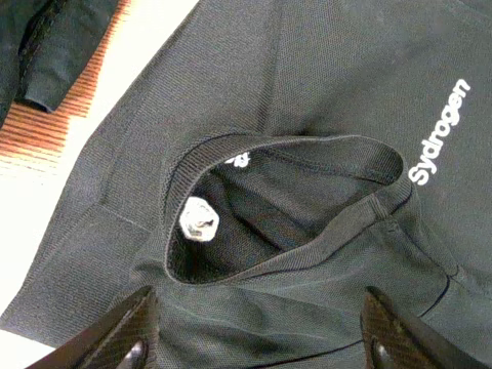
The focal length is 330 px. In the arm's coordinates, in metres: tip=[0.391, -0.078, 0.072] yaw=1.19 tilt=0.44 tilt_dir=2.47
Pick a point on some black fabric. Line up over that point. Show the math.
Black fabric: pixel (14, 46)
Spot straight below the gripper: (245, 258)
Offset right in the image: about -0.092 m
Offset up in the image: about 0.086 m
Image right, in the arm's axes = (cos(yaw), sin(yaw)) = (cos(1.19), sin(1.19)) = (0.372, 0.928)
Image up, in the arm's axes = (-sin(yaw), cos(yaw)) = (-0.928, 0.372)
Move = offset right * image right + offset up * image up = -0.092 * (0.372, 0.928) + 0.086 * (-0.928, 0.372) = (-0.114, -0.053) m
Goal = tip + move = (0.391, -0.078) + (-0.114, -0.053) = (0.277, -0.131) m
Length of the move = sqrt((-0.114)^2 + (-0.053)^2) = 0.126 m
Lined up before the move (within 0.02 m)? 0.126 >= 0.02, so no
